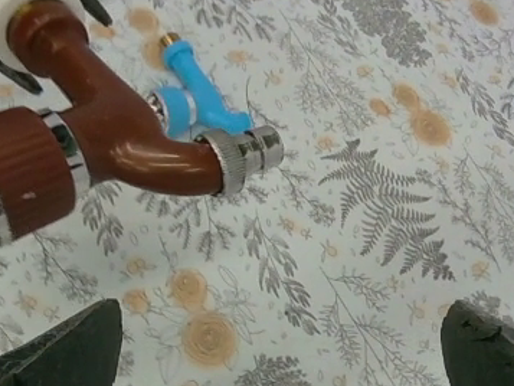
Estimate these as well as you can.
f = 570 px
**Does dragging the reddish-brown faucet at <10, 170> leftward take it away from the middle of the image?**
yes

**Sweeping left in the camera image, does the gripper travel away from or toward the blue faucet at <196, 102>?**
toward

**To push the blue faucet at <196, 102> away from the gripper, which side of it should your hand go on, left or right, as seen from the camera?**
right

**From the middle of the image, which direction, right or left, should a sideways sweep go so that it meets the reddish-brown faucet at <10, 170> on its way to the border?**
left

